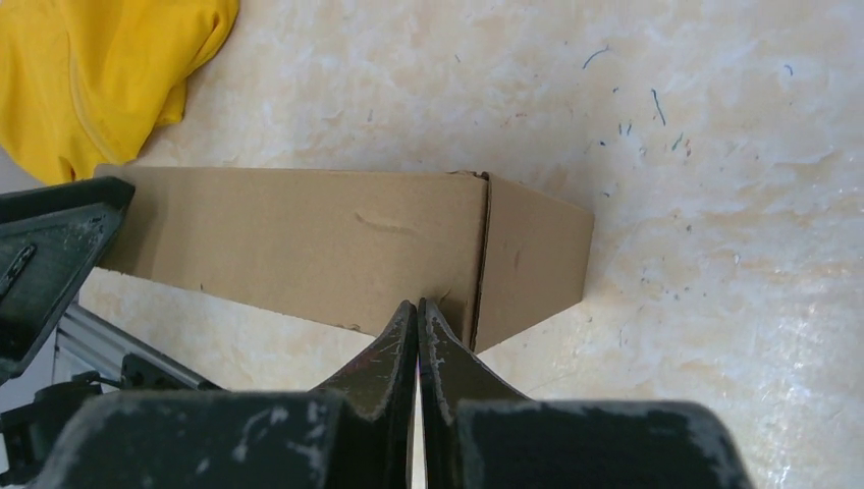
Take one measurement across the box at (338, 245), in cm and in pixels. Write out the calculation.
Actual span: about 5.9 cm
Edge pixels: (326, 323), (351, 171)
Span in the image = sqrt((351 - 326)^2 + (323 - 171)^2) = 154 px
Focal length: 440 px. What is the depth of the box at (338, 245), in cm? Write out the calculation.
Distance = focal length * actual span / span in the image = 440 * 5.9 / 154 = 16.9 cm
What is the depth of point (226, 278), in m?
0.196
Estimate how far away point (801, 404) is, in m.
0.242
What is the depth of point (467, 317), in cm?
14.2
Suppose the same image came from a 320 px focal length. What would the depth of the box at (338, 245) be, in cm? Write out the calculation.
Distance = focal length * actual span / span in the image = 320 * 5.9 / 154 = 12.3 cm
